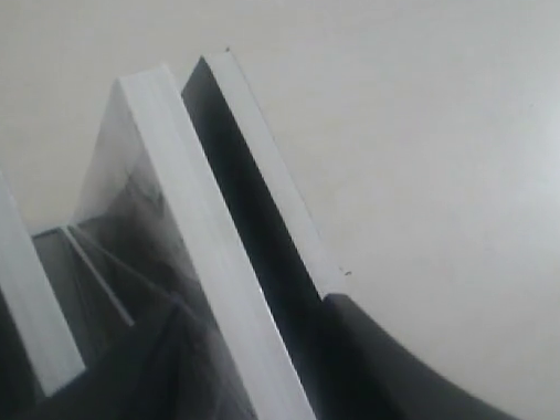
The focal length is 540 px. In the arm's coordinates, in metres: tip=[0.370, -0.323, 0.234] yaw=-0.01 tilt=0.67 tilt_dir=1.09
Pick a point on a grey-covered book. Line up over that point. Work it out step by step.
Grey-covered book: at (219, 306)
Spot straight below the gripper: (194, 354)
Offset right in the picture ≈ 0.003 m
Offset up in the picture ≈ 0.014 m
Picture right, in the arm's axes = (cos(yaw), sin(yaw)) = (cos(-0.01), sin(-0.01)) = (1.000, -0.010)
Picture up, in the arm's axes = (-sin(yaw), cos(yaw)) = (0.010, 1.000)
Move = offset right × picture right + offset up × picture up = 0.003 × (1.000, -0.010) + 0.014 × (0.010, 1.000) = (0.003, 0.014) m
Target = tip + move = (0.370, -0.323) + (0.003, 0.014) = (0.373, -0.309) m
Distance to move = √(0.003² + 0.014²) = 0.014 m
Lined up before the move (within 0.02 m)? 0.014 < 0.02, so yes
